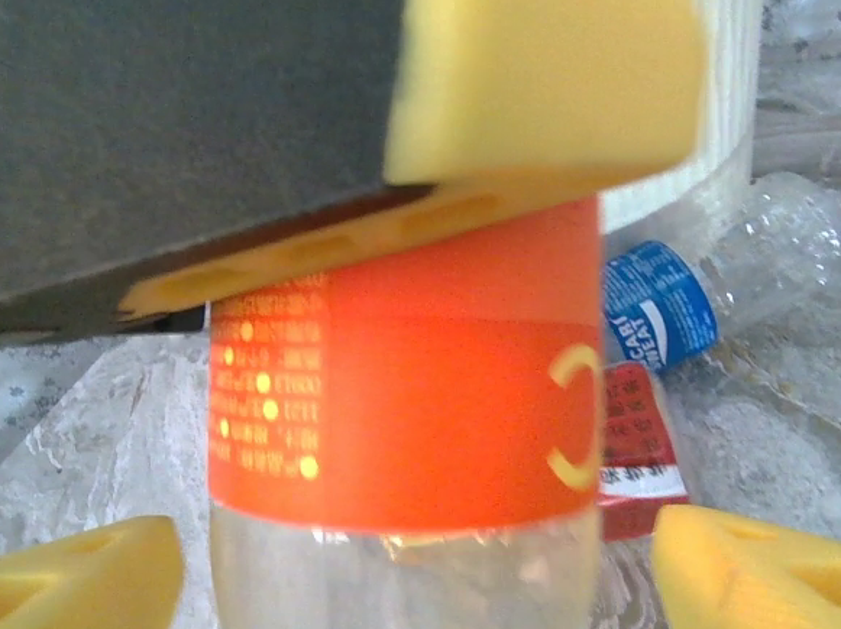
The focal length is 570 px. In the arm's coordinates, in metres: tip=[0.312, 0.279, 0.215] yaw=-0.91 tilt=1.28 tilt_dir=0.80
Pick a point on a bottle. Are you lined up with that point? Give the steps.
Bottle: pixel (406, 404)
Going straight down, the gripper lands at: (416, 538)
Offset right in the image ≈ 0.015 m
Offset up in the image ≈ -0.002 m
Image right, in the arm's axes = (cos(yaw), sin(yaw)) = (cos(-0.91), sin(-0.91)) = (0.614, -0.790)
Image up, in the arm's axes = (-sin(yaw), cos(yaw)) = (0.790, 0.614)
Move = offset right × image right + offset up × image up = 0.015 × (0.614, -0.790) + (-0.002) × (0.790, 0.614) = (0.008, -0.013) m
New position = tip + move = (0.312, 0.279) + (0.008, -0.013) = (0.320, 0.266) m
Length of the move = √(0.008² + (-0.013)²) = 0.015 m
Lined up (within 0.02 m)? 0.015 < 0.02, so yes
